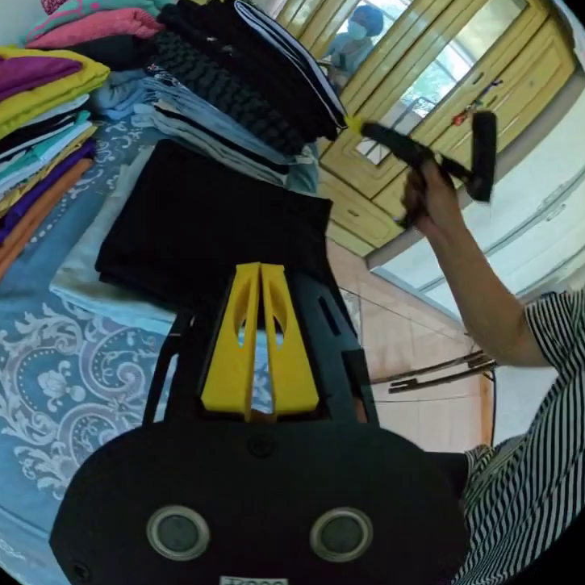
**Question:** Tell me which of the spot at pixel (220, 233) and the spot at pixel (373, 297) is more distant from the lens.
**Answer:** spot at pixel (373, 297)

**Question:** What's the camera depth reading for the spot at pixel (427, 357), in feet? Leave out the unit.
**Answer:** 12.1

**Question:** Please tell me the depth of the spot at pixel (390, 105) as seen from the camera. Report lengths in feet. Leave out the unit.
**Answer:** 5.4

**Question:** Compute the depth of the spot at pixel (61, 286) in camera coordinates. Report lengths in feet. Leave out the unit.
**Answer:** 1.2

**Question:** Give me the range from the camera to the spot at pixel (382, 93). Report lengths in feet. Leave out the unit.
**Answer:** 5.1

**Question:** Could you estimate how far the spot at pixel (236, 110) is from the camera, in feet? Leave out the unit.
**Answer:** 2.4

